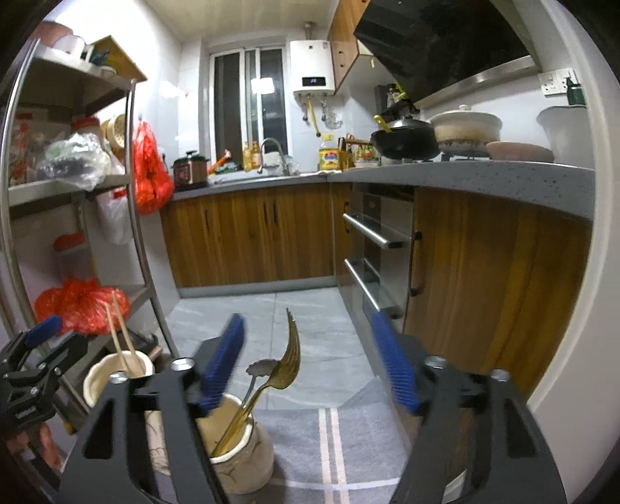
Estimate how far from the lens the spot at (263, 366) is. I'd estimate 16 centimeters.
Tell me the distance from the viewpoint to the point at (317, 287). 170 centimeters.
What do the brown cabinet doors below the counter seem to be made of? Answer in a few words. Wood or wood-look panels
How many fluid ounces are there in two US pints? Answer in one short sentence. There are 32 US fluid ounces in two US pints.
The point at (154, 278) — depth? Maybe 133 centimeters.
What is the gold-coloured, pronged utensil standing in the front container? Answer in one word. Fork
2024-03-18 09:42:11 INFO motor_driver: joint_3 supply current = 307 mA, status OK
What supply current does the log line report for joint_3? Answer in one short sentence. The log reports a supply current of 307 mA for joint_3.
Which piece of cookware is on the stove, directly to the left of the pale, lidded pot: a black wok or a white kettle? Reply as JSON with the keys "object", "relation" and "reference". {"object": "black wok", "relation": "on", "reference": "stove"}
